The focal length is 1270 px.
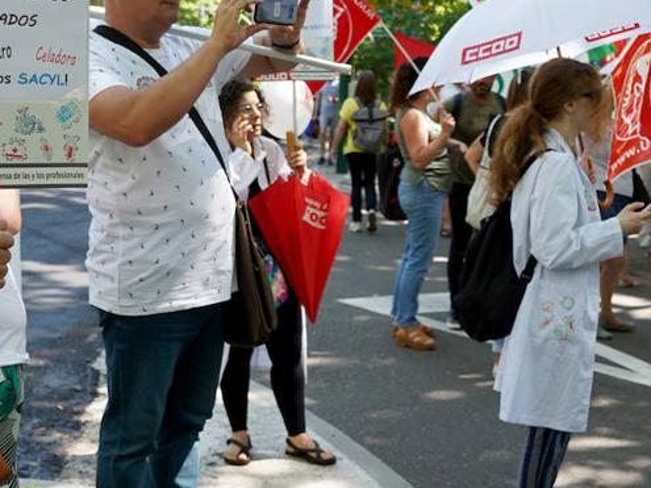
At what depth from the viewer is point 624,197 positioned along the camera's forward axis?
10169mm

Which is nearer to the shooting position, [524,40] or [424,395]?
[524,40]

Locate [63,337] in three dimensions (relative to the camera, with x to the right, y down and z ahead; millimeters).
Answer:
(-1769, 633, 8554)

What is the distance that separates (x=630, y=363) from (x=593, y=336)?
12.5 ft

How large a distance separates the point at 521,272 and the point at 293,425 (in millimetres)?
1744

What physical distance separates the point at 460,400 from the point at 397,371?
0.74 meters

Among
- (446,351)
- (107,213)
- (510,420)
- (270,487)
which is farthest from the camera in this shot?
(446,351)

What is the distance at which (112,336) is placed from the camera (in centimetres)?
382

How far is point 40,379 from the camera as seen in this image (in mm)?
7391

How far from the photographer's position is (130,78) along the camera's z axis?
11.8 ft

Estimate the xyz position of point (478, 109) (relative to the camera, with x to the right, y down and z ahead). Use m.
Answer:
(1.19, -1.04, 9.91)

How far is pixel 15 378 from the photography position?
303cm

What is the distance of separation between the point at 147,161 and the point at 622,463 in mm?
3302

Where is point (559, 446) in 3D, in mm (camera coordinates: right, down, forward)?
(848, 733, 4548)

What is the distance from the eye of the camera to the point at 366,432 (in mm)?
6520

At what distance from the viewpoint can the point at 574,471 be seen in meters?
5.89

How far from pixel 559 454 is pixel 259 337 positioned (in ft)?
4.24

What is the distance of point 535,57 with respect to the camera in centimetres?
433

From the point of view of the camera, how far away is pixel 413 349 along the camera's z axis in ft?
27.6

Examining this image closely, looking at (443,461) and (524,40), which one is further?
(443,461)

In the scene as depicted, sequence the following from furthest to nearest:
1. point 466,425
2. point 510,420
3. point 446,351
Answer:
1. point 446,351
2. point 466,425
3. point 510,420

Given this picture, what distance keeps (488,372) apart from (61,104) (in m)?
5.40

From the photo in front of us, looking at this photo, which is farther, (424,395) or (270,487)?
(424,395)
